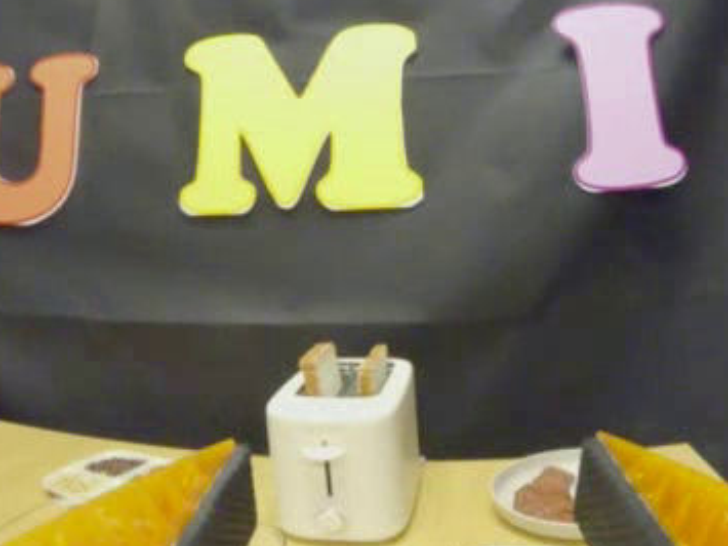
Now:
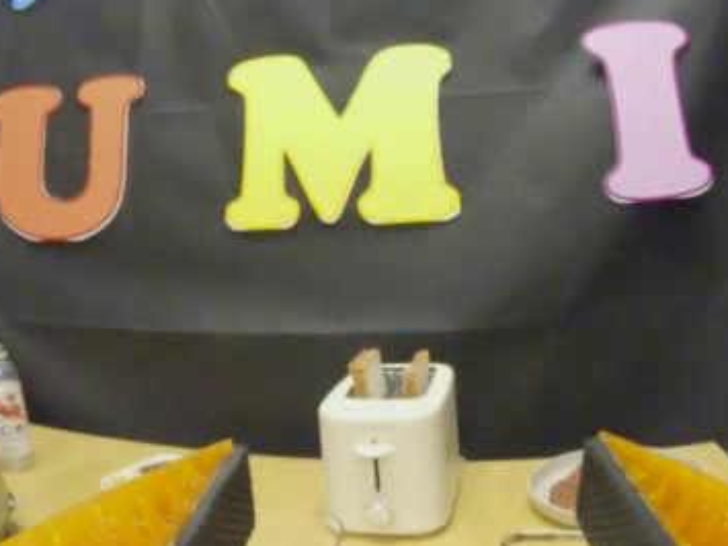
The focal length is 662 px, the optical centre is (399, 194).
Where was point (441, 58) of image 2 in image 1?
[406, 39]
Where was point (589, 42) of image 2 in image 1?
[561, 24]
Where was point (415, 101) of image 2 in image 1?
[378, 83]
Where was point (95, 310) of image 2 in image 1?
[44, 298]
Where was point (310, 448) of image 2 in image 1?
[261, 448]
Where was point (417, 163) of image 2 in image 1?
[378, 147]
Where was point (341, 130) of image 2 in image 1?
[300, 112]
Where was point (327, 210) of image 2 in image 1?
[284, 195]
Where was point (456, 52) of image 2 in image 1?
[421, 33]
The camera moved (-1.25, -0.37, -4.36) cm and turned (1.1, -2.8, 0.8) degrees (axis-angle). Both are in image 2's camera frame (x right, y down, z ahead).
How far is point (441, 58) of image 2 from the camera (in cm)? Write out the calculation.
In image 1: (406, 39)
Lens distortion: too large to triangulate
Depth ~ 102.5 cm
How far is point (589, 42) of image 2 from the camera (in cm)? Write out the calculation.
In image 1: (561, 24)
Lens distortion: too large to triangulate
Depth ~ 97.3 cm
